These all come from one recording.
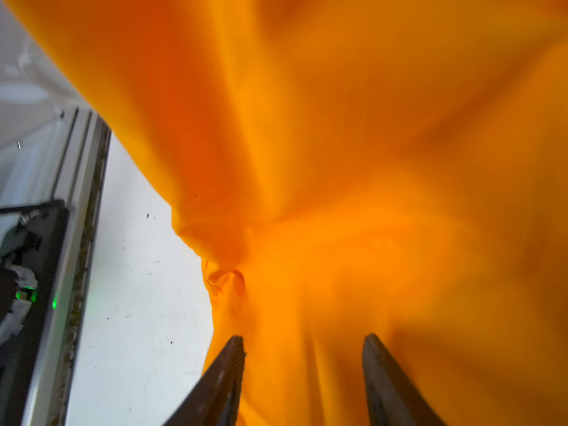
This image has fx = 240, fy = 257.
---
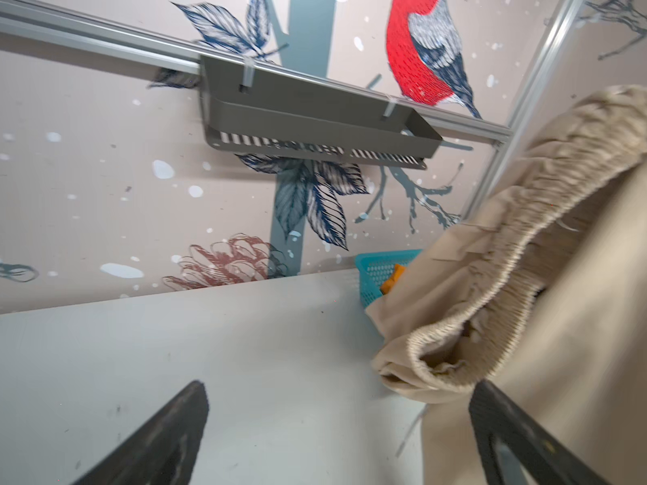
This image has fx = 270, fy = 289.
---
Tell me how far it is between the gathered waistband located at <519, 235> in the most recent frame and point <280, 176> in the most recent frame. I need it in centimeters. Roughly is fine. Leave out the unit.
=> 47
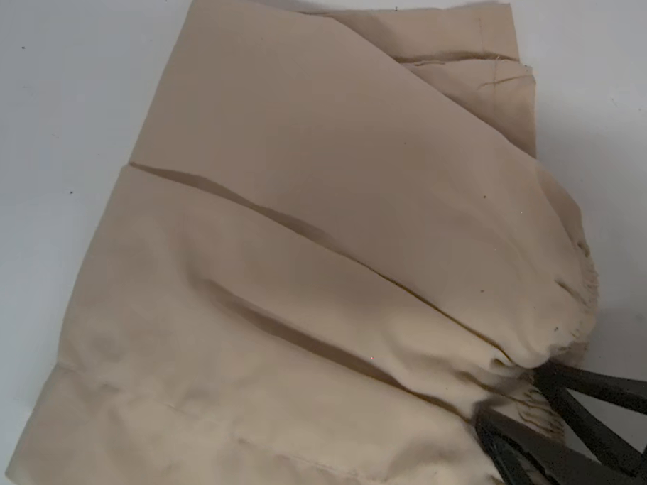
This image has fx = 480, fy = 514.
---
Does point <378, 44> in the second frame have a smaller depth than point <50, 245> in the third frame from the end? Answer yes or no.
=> no
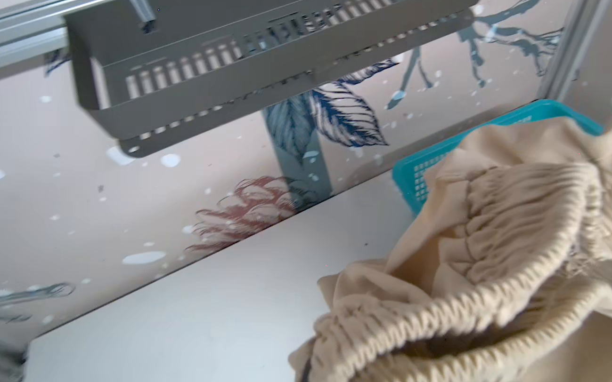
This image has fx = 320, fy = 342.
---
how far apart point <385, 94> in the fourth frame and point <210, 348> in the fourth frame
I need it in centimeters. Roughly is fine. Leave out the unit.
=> 50
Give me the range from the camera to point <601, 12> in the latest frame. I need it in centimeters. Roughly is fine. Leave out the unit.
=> 57
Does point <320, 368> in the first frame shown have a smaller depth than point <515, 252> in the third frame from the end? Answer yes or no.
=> yes
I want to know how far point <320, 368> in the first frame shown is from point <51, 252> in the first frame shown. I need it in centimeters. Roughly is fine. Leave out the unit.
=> 28
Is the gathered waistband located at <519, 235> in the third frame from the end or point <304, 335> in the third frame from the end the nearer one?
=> gathered waistband located at <519, 235> in the third frame from the end
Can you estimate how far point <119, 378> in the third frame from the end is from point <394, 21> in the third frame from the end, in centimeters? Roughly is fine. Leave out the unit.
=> 74
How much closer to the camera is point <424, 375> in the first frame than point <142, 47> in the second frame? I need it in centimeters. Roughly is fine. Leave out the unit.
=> 25
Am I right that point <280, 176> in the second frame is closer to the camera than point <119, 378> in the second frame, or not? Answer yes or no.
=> no
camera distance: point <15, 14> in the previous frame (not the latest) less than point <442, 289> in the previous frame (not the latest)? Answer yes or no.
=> no
